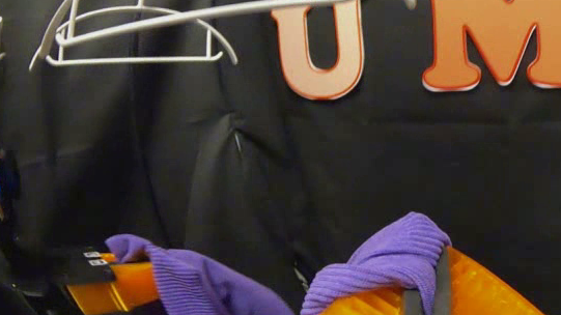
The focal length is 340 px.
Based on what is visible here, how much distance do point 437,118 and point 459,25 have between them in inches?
9.28

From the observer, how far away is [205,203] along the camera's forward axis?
1.066 meters

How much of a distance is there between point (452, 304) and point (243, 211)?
1071mm

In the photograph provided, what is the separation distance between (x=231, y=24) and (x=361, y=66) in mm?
490

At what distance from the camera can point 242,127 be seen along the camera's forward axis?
1106 mm

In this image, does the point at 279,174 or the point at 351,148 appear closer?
the point at 351,148

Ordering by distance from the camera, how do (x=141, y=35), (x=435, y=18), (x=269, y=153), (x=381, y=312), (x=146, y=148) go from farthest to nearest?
1. (x=269, y=153)
2. (x=146, y=148)
3. (x=141, y=35)
4. (x=435, y=18)
5. (x=381, y=312)

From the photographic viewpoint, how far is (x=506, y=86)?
52.3 cm

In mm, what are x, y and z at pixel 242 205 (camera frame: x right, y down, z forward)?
(-139, 184, 1133)

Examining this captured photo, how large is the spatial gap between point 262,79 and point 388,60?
0.451m

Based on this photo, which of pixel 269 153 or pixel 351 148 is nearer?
pixel 351 148

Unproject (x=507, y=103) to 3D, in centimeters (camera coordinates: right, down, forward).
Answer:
(43.9, -11.5, 53.1)

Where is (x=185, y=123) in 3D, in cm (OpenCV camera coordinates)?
(-30.6, -10.4, 101.7)

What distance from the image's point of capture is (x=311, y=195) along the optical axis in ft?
3.302

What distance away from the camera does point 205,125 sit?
1060 millimetres

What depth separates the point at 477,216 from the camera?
0.640 m

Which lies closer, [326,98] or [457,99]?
[457,99]

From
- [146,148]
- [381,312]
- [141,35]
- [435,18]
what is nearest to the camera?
[381,312]

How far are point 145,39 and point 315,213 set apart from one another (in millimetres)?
765

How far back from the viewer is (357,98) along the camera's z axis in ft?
2.545

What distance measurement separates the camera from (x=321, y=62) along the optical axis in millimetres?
828

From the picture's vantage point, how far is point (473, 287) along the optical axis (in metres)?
0.098

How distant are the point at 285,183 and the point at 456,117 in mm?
647
